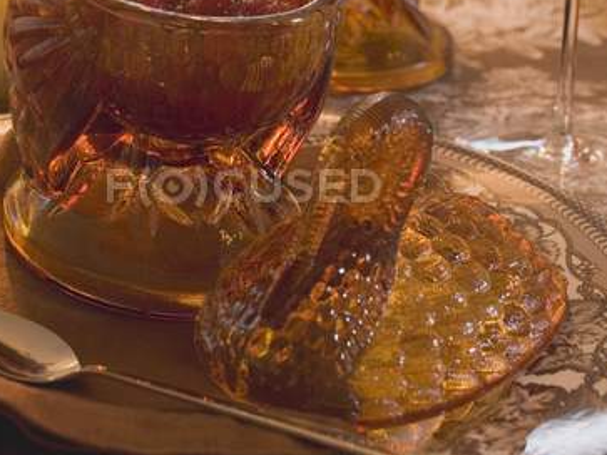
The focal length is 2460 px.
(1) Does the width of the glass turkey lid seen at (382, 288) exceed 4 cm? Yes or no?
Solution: Yes.
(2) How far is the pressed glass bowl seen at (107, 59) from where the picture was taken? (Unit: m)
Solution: 0.748 m.
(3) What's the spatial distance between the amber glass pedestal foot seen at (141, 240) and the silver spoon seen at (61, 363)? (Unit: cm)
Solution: 7.7 cm.
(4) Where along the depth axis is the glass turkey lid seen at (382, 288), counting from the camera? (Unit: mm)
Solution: 715 mm.
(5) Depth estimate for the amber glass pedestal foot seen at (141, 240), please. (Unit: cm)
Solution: 76.7 cm.
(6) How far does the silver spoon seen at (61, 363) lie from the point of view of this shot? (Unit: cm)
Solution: 70.0 cm.
